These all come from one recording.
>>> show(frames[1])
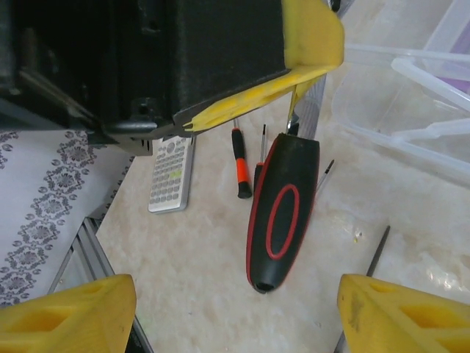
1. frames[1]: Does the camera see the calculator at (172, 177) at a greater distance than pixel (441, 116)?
yes
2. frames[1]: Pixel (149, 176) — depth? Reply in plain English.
Approximately 49.4cm.
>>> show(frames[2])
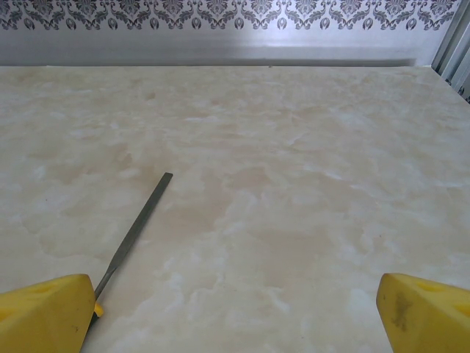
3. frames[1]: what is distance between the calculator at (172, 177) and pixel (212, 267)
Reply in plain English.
Roughly 14.7cm in a straight line.
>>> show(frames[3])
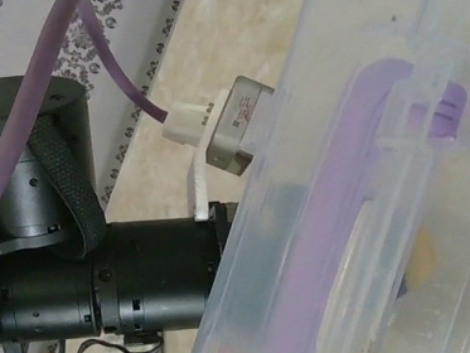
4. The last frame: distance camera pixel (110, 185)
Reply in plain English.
Roughly 60.8cm.
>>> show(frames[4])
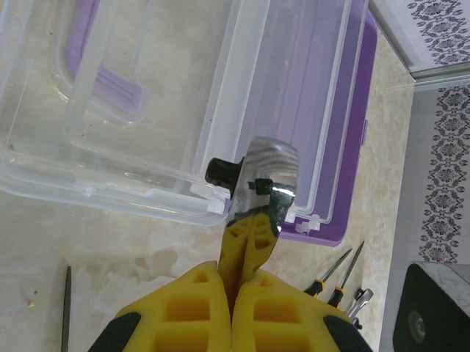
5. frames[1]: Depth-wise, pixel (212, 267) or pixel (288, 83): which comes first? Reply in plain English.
That's pixel (288, 83).
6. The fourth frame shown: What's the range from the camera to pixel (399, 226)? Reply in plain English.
It's roughly 68.4cm from the lens.
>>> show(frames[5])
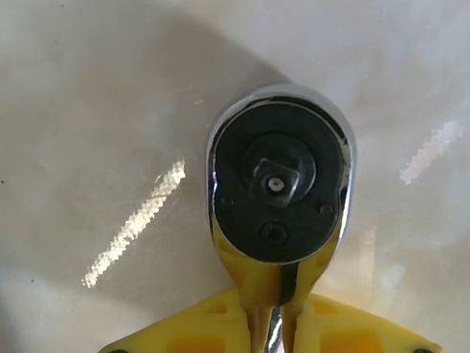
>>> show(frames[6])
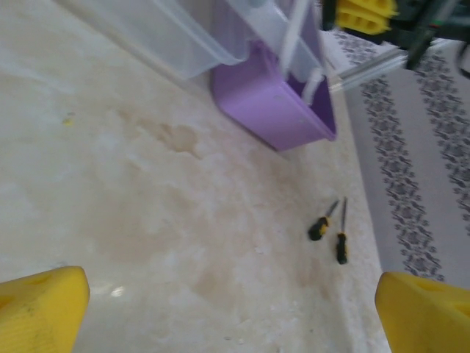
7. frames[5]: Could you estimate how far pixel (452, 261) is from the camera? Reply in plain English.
Maybe 8.2cm.
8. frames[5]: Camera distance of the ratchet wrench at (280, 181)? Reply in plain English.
Maybe 6.7cm.
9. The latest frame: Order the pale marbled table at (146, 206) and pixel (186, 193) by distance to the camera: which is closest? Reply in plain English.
That's the pale marbled table at (146, 206).
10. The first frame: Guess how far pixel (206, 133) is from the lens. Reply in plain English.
Its depth is about 42.3cm.
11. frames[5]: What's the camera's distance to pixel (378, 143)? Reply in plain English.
Pixel (378, 143) sits about 7.5cm away.
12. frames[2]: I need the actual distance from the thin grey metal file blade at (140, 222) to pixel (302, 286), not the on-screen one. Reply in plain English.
It's about 12.1cm.
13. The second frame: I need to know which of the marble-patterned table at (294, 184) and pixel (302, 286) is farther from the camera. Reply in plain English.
The more distant is the marble-patterned table at (294, 184).
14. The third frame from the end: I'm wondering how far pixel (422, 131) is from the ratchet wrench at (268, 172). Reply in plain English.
Straight line: 77.6cm.
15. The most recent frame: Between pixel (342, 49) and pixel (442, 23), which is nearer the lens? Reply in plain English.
Pixel (442, 23) is the nearer one.
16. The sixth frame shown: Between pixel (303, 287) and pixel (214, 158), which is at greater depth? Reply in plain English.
That would be pixel (303, 287).
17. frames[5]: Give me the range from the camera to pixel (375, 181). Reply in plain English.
It's 7.8cm away.
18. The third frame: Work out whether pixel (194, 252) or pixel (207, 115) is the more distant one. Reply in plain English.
Pixel (207, 115), by depth.
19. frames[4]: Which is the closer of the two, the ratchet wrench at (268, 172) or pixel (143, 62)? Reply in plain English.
The ratchet wrench at (268, 172) is nearer.
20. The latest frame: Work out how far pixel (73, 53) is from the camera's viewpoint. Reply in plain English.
Close to 17.7cm.
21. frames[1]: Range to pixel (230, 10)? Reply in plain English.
8.1cm.
